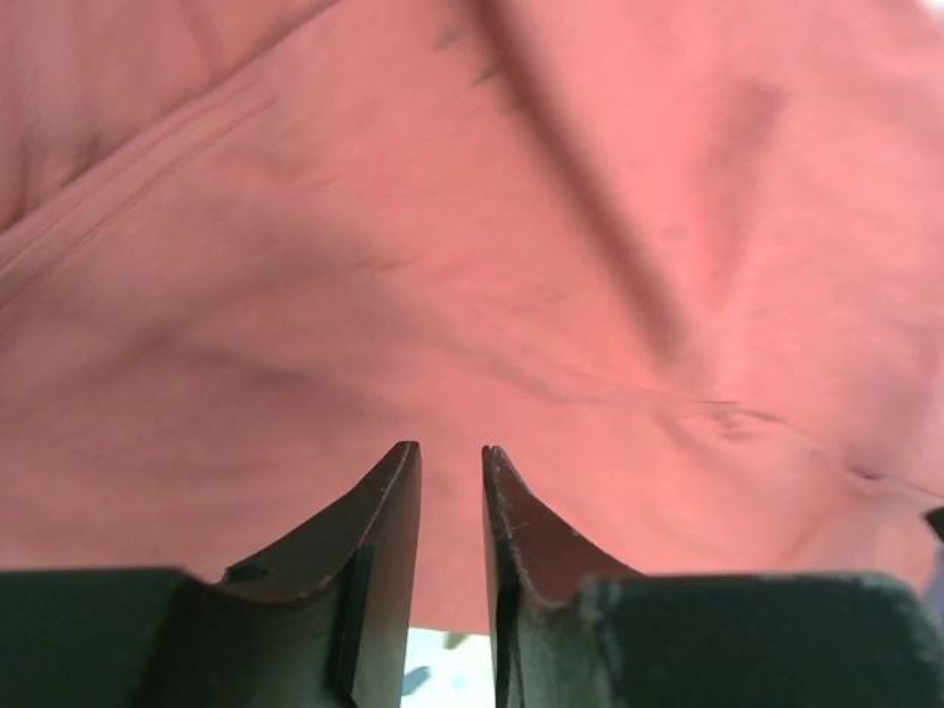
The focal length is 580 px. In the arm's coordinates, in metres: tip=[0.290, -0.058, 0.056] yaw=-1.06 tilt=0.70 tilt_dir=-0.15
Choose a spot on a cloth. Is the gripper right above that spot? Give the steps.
Cloth: at (621, 242)
Where the gripper would land: (390, 397)
Error right in the picture: about 0.090 m
Error up in the picture: about 0.046 m
Picture right, in the arm's axes = (cos(yaw), sin(yaw)) = (cos(-1.06), sin(-1.06)) = (0.489, -0.872)
Picture up, in the arm's axes = (-sin(yaw), cos(yaw)) = (0.872, 0.489)
Move = error right * picture right + error up * picture up = 0.090 * (0.489, -0.872) + 0.046 * (0.872, 0.489) = (0.084, -0.056) m
Goal = tip + move = (0.290, -0.058) + (0.084, -0.056) = (0.374, -0.114) m
Distance to move = sqrt(0.084^2 + (-0.056)^2) = 0.101 m
Lined up (within 0.02 m)? 0.101 >= 0.02, so no
